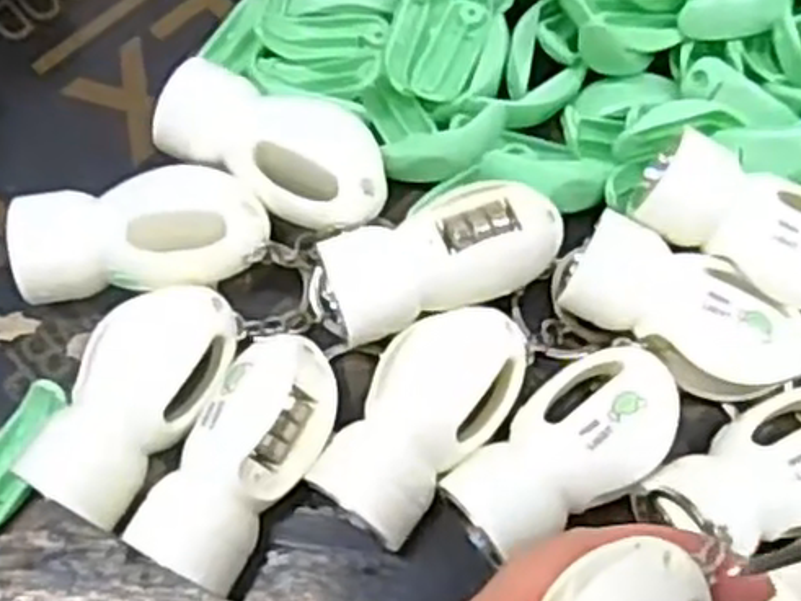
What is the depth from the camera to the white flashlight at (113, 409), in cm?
27.8
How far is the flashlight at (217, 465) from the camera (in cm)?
27.1
